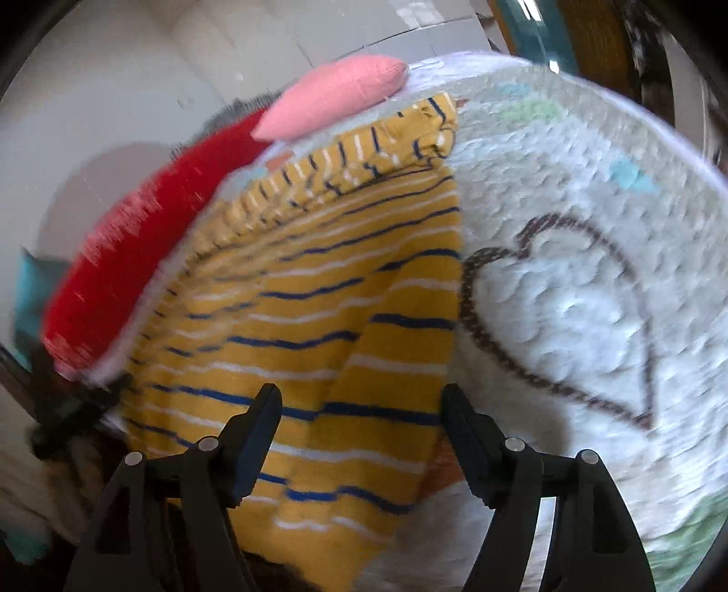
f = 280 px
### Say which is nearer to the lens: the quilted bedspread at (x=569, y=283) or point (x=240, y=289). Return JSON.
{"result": "quilted bedspread at (x=569, y=283)"}

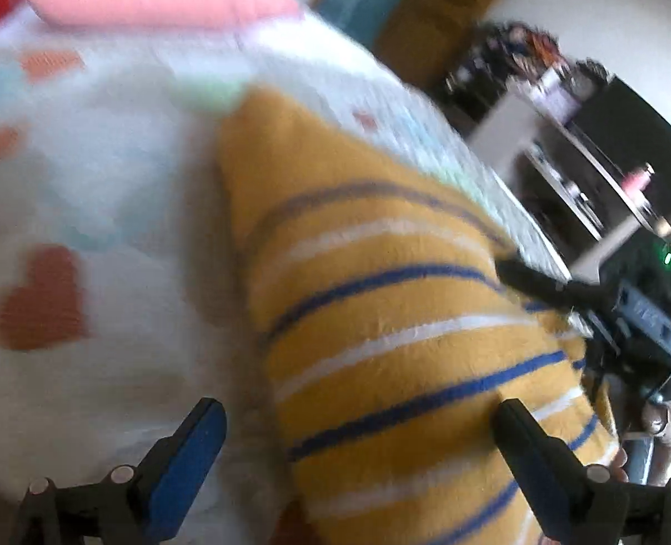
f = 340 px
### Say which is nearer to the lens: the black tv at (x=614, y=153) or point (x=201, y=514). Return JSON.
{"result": "point (x=201, y=514)"}

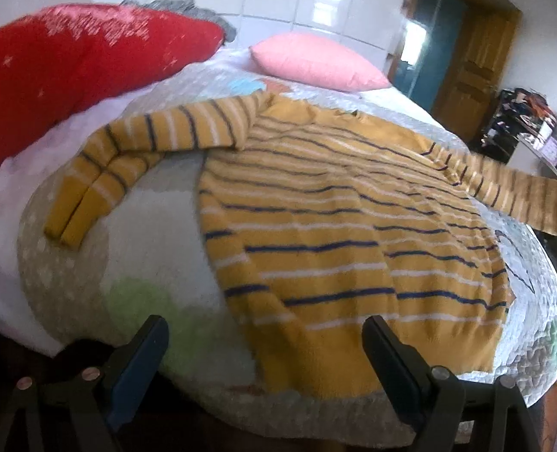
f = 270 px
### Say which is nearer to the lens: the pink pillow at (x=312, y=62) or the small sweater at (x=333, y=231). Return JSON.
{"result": "small sweater"}

